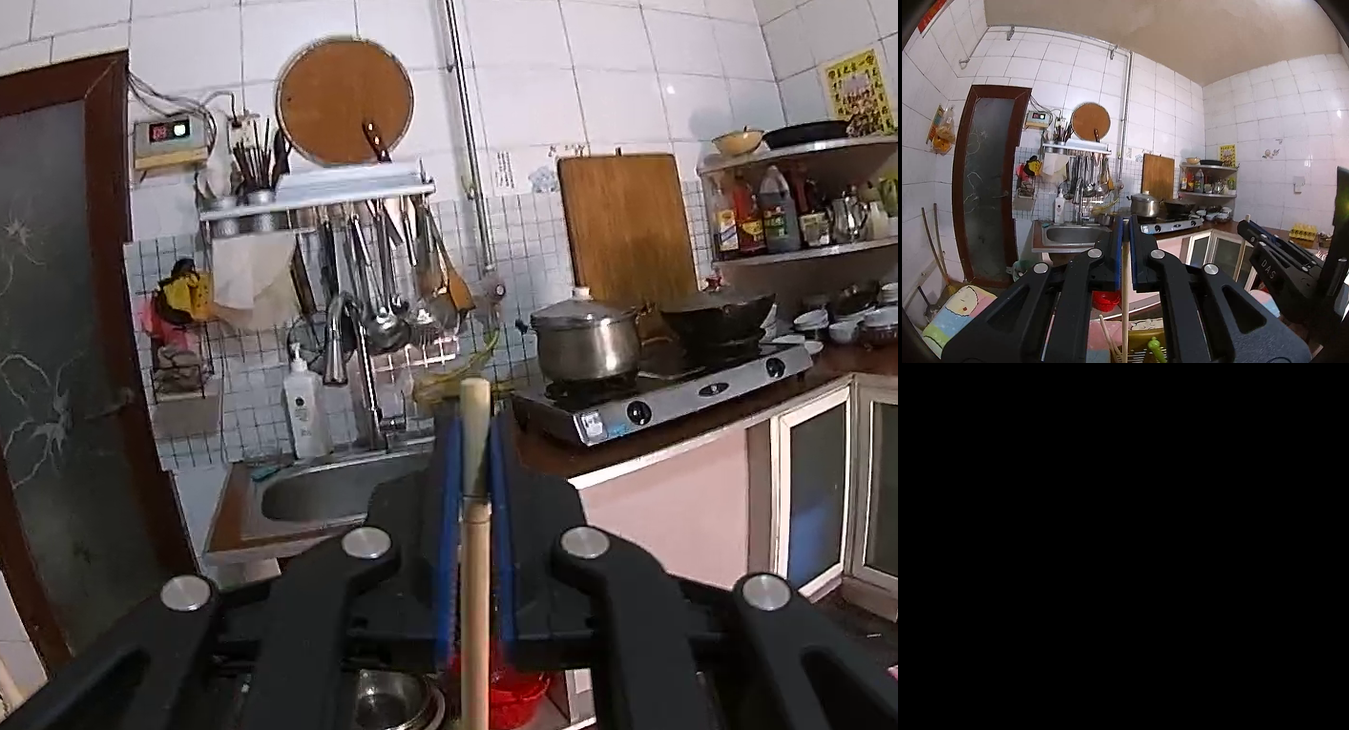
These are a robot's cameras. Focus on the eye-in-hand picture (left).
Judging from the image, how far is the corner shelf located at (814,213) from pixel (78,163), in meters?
2.19 m.

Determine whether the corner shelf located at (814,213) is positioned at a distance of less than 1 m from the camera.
No.

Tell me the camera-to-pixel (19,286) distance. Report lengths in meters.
1.27 m.

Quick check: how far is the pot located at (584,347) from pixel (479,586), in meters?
1.17 m.

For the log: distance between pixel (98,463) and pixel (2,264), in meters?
0.60 m.

